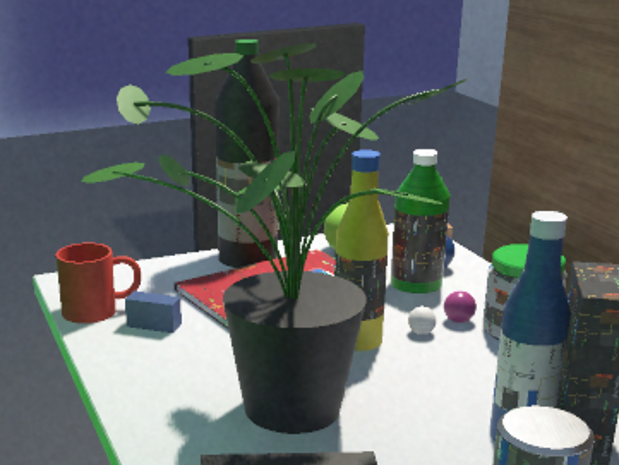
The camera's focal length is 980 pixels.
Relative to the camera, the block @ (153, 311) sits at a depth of 1.2 meters.
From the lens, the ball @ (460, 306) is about 1.2 meters away.
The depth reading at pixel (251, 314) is 1.0 meters.
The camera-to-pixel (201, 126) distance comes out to 3.0 meters.
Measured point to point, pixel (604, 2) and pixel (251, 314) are 0.7 meters apart.
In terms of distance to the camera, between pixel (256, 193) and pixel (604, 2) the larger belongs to pixel (604, 2).
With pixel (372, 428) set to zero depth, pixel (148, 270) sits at 0.4 meters.
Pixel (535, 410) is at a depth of 0.8 meters.
